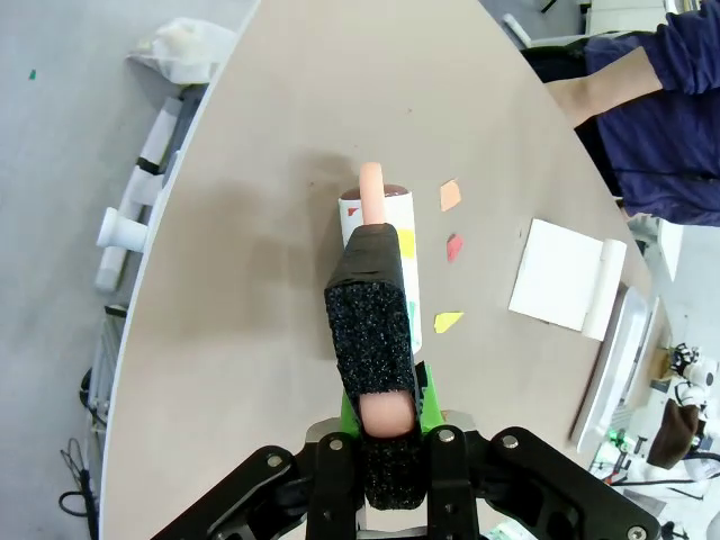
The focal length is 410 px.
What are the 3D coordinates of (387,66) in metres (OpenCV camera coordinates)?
(0.013, -0.151, 0.246)

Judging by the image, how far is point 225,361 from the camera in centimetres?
22.3

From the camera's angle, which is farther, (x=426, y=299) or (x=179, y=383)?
(x=426, y=299)

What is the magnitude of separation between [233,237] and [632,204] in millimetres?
665

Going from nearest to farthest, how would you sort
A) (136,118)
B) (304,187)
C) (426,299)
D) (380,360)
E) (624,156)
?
(380,360)
(304,187)
(426,299)
(624,156)
(136,118)

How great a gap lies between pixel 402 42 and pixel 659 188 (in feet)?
1.69

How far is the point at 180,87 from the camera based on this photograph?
2.637 feet

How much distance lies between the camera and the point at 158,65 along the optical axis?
2.275ft

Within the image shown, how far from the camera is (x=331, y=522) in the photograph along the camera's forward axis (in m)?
0.08

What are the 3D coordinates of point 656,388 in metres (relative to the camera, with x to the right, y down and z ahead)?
(2.141, 0.727, 2.437)

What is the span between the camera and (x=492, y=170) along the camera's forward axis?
344mm

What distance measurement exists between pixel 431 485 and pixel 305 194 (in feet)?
0.60

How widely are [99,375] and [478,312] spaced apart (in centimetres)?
79.7

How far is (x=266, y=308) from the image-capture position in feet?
0.76

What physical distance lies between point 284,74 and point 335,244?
0.11m

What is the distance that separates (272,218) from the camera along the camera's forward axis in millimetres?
223

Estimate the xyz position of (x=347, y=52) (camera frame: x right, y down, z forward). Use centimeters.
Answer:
(-1.3, -14.9, 22.5)

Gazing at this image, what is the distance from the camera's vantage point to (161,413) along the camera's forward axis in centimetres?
20.3

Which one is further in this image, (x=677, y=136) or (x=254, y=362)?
(x=677, y=136)

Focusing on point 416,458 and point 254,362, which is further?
point 254,362

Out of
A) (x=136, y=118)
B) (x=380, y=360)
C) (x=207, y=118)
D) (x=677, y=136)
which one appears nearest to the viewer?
(x=380, y=360)

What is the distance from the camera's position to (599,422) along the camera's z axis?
882mm

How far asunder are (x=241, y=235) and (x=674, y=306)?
4256mm
